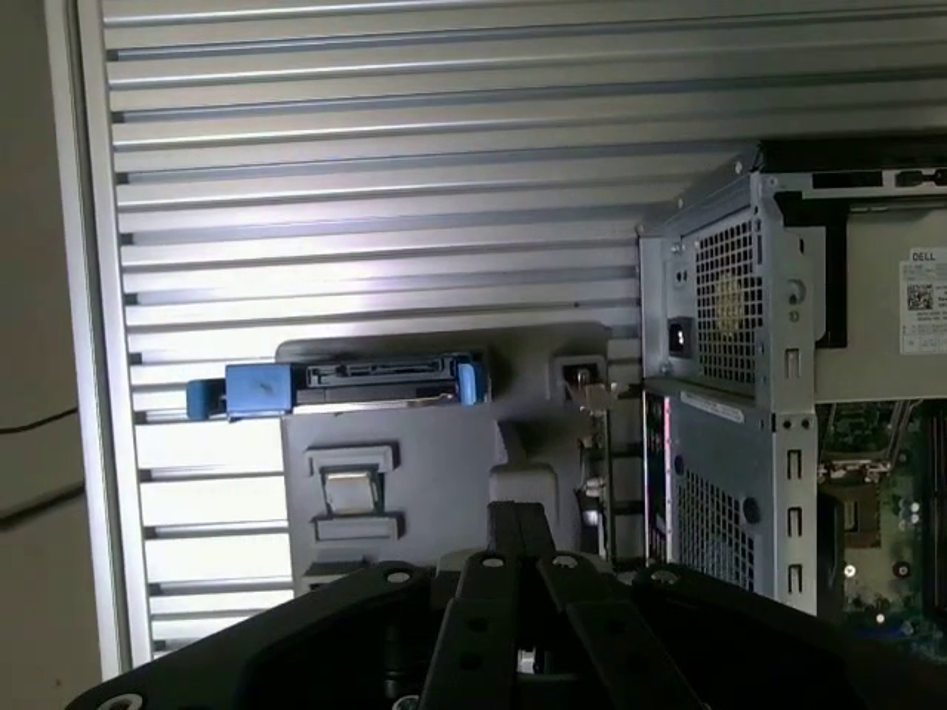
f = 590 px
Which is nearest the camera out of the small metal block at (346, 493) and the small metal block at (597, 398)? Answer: The small metal block at (597, 398)
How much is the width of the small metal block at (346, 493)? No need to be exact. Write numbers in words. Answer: Three centimetres
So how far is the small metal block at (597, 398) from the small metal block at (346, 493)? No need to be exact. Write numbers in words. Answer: Nineteen centimetres
